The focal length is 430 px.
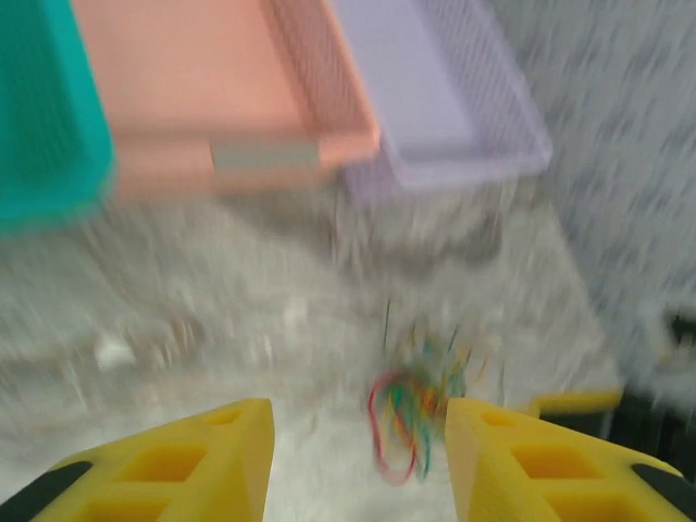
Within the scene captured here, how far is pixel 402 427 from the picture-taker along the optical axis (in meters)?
0.368

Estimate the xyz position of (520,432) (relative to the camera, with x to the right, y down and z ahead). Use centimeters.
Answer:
(2.9, 3.0, 7.3)

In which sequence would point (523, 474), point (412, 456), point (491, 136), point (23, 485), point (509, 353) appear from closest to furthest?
point (523, 474), point (23, 485), point (412, 456), point (509, 353), point (491, 136)

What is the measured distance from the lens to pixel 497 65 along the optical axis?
520 millimetres

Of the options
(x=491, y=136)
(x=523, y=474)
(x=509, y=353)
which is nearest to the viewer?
(x=523, y=474)

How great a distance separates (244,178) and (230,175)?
22 millimetres

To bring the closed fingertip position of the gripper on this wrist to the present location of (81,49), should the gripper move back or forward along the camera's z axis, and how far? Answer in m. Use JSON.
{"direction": "forward", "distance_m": 0.119}

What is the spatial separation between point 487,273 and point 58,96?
1.405 feet

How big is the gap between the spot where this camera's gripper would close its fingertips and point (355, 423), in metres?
0.271

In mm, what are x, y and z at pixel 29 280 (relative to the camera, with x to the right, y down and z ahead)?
(-198, 11, 258)

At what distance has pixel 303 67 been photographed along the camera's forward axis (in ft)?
1.298

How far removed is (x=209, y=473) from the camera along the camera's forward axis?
6.1 centimetres

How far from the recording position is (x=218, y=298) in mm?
318

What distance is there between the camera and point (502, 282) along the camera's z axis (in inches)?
19.96

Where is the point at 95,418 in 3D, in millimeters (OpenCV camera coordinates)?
(-156, 94, 254)

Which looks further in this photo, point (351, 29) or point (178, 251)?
point (351, 29)

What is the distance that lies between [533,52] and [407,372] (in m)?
0.572

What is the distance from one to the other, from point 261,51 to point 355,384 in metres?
0.323

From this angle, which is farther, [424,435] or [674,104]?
[674,104]

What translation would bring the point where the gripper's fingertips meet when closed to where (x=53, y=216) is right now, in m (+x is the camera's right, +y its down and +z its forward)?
(-0.133, -0.055, 0.093)

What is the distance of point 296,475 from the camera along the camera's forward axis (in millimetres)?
308

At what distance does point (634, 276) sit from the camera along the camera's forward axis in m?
0.613

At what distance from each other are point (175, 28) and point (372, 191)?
8.71 inches

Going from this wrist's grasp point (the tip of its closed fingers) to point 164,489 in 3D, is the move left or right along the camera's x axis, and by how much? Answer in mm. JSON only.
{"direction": "left", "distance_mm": 27}

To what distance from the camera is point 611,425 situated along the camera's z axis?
219mm

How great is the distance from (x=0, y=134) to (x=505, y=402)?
1.573ft

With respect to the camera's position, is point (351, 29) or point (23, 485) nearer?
point (23, 485)
